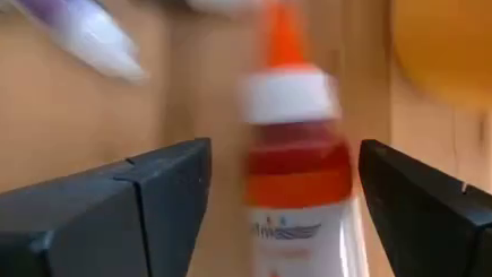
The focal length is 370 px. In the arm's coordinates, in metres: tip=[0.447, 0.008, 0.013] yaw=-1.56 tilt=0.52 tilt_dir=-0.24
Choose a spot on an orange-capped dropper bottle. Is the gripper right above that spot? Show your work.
Orange-capped dropper bottle: at (293, 171)
Spot straight below the gripper: (290, 154)
Offset right in the picture ≈ -0.002 m
Offset up in the picture ≈ -0.005 m
Picture right, in the arm's axes = (cos(yaw), sin(yaw)) = (cos(-1.56), sin(-1.56)) = (0.011, -1.000)
Picture up, in the arm's axes = (-sin(yaw), cos(yaw)) = (1.000, 0.011)
Move = offset right * picture right + offset up * picture up = -0.002 * (0.011, -1.000) + (-0.005) * (1.000, 0.011) = (-0.005, 0.002) m
New position = tip + move = (0.447, 0.008) + (-0.005, 0.002) = (0.442, 0.010) m
Distance to move = sqrt((-0.005)^2 + 0.002^2) = 0.005 m
Lined up (within 0.02 m)? 0.005 < 0.02, so yes
